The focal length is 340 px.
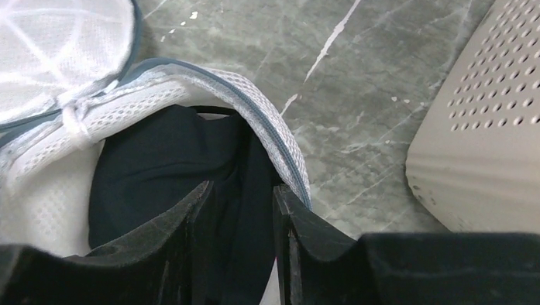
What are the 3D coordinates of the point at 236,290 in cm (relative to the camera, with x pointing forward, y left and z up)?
(18.5, 1.9, -7.6)

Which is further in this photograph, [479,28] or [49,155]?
[479,28]

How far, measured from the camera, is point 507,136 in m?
0.169

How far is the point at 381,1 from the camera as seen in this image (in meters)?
0.274

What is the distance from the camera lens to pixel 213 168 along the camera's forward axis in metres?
0.194

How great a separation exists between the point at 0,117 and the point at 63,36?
62 millimetres

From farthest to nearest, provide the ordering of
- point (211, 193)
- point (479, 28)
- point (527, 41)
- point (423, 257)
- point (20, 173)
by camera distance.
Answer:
1. point (479, 28)
2. point (527, 41)
3. point (20, 173)
4. point (211, 193)
5. point (423, 257)

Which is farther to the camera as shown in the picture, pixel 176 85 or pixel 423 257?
pixel 176 85

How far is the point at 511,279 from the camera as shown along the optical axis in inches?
1.27

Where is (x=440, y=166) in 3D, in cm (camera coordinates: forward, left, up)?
(22.0, -11.0, -0.9)

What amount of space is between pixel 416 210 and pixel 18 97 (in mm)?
293

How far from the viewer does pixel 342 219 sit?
0.276 m

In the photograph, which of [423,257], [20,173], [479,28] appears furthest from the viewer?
[479,28]

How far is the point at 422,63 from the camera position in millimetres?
279

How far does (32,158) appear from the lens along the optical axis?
165mm

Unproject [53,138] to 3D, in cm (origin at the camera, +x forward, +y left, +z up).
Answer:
(17.0, 11.3, 0.7)

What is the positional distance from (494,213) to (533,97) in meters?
0.060

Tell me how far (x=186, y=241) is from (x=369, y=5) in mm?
255

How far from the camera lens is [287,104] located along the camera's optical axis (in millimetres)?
269

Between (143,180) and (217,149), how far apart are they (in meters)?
0.046

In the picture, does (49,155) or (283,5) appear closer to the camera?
(49,155)

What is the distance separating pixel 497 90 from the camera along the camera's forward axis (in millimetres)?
197

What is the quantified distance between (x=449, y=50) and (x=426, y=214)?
0.450ft
